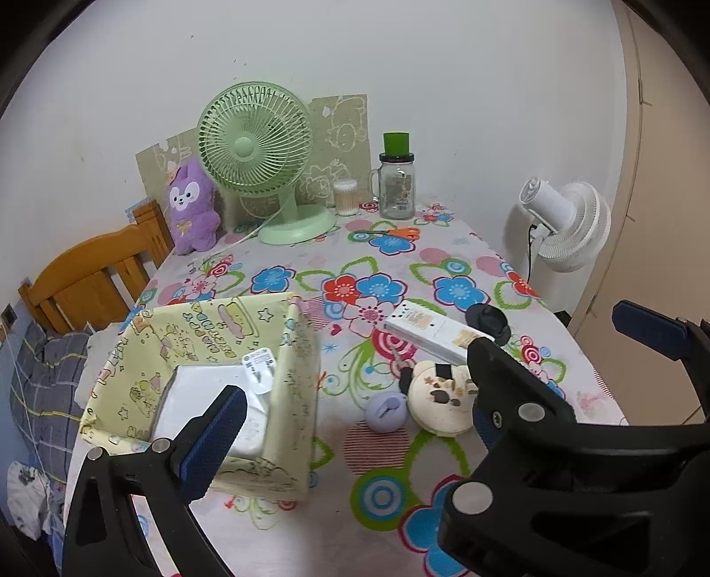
Which one is more in the foreground, pixel 244,517 or pixel 414,295?
=> pixel 244,517
Depth reading at pixel 271,258? Report lengths in millimetres. Number only.
=> 488
Pixel 136,260 — depth? Report lengths in millimetres. Number only.
=> 605
Give an estimate of the distance between pixel 271,258 and pixel 247,161. Report lengths in millimetres. Number only.
=> 186
If I'm looking through this camera, how far away is pixel 247,161? Report lengths in millimetres. Number only.
=> 374
